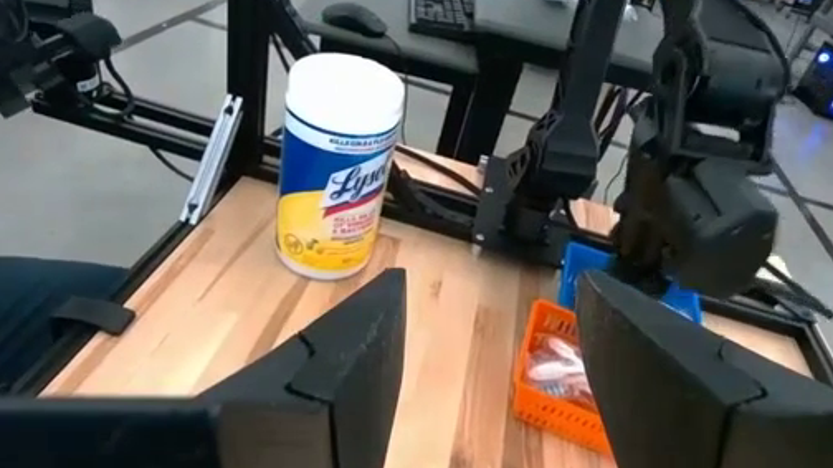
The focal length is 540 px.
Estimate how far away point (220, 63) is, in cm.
262.2
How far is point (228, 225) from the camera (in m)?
0.593
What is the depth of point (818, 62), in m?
4.168
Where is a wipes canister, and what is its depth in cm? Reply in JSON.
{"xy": [344, 90], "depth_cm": 46.7}
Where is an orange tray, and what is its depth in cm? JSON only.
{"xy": [546, 412], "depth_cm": 45.9}
